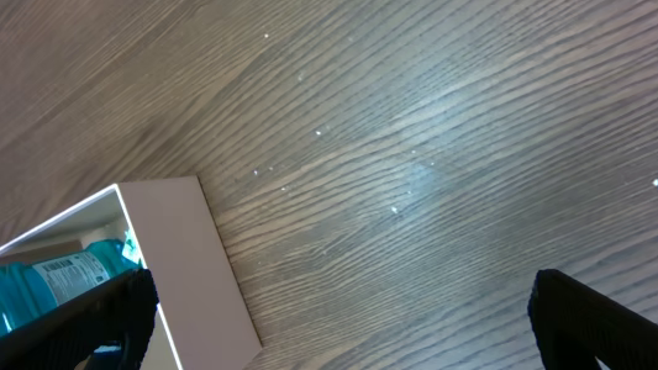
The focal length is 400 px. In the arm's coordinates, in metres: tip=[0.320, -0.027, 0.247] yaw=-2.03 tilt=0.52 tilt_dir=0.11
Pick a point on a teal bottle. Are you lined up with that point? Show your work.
Teal bottle: at (21, 290)
Where the gripper would land: (429, 189)
Offset right in the image ≈ -0.328 m
Offset up in the image ≈ -0.086 m
Image right, in the arm's axes = (cos(yaw), sin(yaw)) = (cos(-2.03), sin(-2.03)) = (-0.443, -0.896)
Image up, in the arm's axes = (-sin(yaw), cos(yaw)) = (0.896, -0.443)
Move = offset right × image right + offset up × image up = -0.328 × (-0.443, -0.896) + (-0.086) × (0.896, -0.443) = (0.068, 0.332) m
Target = tip + move = (0.320, -0.027) + (0.068, 0.332) = (0.388, 0.305) m
Length of the move = √(0.068² + 0.332²) = 0.339 m
Lined up (within 0.02 m)? 0.339 ≥ 0.02, so no
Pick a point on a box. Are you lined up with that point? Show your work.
Box: at (205, 338)
Where the gripper would land: (429, 189)
Offset right in the image ≈ -0.176 m
Offset up in the image ≈ -0.123 m
Image right, in the arm's axes = (cos(yaw), sin(yaw)) = (cos(-2.03), sin(-2.03)) = (-0.443, -0.896)
Image up, in the arm's axes = (-sin(yaw), cos(yaw)) = (0.896, -0.443)
Move = offset right × image right + offset up × image up = -0.176 × (-0.443, -0.896) + (-0.123) × (0.896, -0.443) = (-0.032, 0.212) m
Target = tip + move = (0.320, -0.027) + (-0.032, 0.212) = (0.288, 0.185) m
Length of the move = √((-0.032)² + 0.212²) = 0.214 m
Lined up (within 0.02 m)? 0.214 ≥ 0.02, so no
